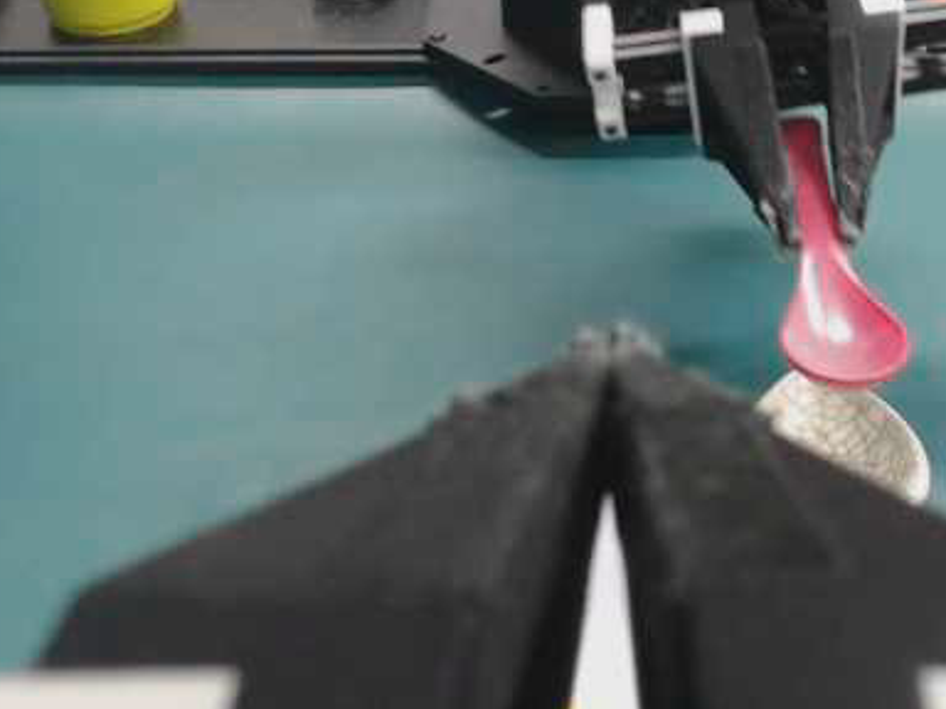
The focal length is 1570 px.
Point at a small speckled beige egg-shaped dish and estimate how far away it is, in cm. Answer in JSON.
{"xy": [851, 429], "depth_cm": 51.3}
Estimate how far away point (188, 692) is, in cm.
6.0
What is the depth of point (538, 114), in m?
0.714
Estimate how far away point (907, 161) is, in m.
0.703
